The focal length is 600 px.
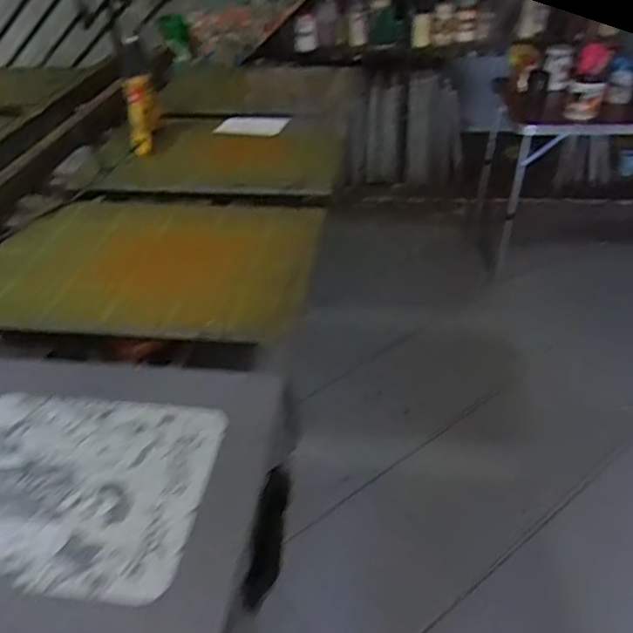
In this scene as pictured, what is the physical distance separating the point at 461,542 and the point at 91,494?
1.28 m

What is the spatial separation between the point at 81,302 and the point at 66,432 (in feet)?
1.29

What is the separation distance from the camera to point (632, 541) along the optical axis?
6.018ft

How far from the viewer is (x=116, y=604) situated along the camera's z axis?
581mm

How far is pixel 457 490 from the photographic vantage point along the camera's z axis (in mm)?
1680

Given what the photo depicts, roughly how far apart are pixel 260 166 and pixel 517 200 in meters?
1.60

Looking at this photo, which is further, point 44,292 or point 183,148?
point 183,148

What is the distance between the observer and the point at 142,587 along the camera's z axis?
1.952ft

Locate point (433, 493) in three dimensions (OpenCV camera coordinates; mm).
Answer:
(325, 490, 1672)

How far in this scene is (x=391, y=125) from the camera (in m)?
2.52

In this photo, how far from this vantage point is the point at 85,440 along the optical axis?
72.9 cm

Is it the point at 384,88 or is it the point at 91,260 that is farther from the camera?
the point at 384,88

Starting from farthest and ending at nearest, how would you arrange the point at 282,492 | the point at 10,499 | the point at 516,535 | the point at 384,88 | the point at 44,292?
the point at 384,88 > the point at 516,535 > the point at 44,292 > the point at 282,492 > the point at 10,499

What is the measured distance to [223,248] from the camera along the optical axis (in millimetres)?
969

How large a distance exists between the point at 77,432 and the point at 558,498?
4.858 feet

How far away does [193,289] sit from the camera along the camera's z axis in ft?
3.37

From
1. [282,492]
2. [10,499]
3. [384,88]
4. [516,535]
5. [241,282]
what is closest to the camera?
[10,499]

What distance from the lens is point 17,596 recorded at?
0.58 metres

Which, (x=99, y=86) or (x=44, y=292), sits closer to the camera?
(x=44, y=292)

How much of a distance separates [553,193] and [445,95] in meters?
0.72

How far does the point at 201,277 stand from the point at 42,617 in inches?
22.18

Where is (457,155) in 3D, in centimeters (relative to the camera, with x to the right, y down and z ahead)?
(61.0, -69.7, 261.1)

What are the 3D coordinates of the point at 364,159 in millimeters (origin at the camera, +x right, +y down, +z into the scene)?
(206, -683, 2613)
